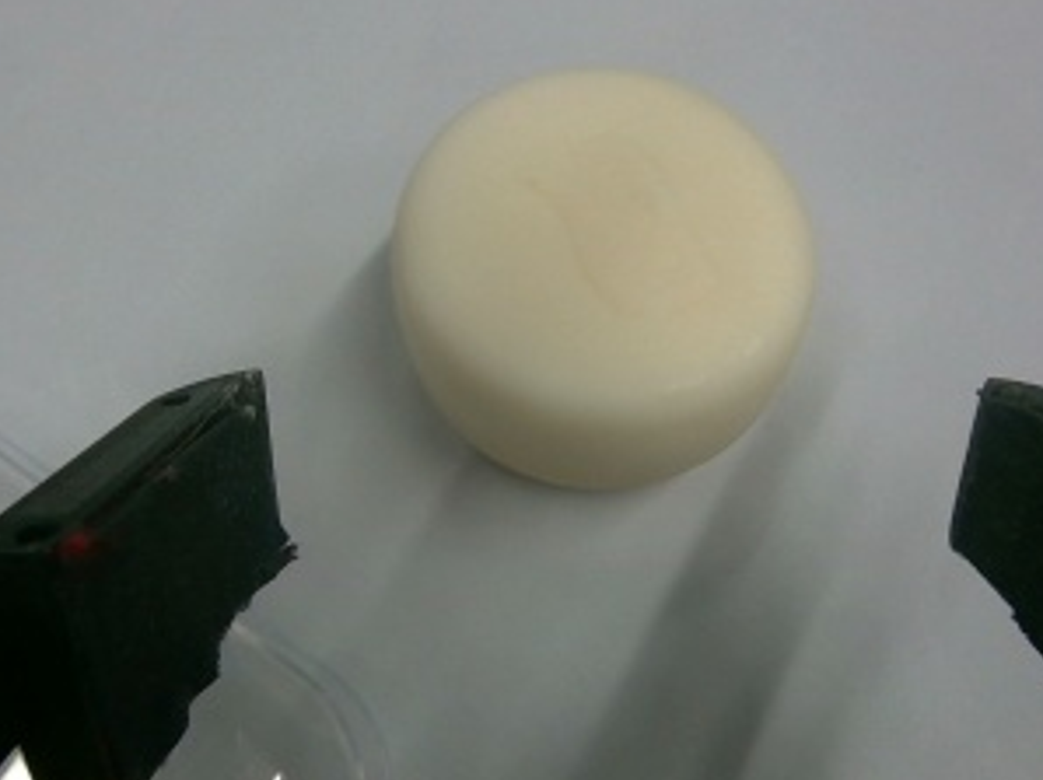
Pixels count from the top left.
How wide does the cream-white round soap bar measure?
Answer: 6.1 centimeters
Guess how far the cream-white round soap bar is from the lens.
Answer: 10.9 centimeters
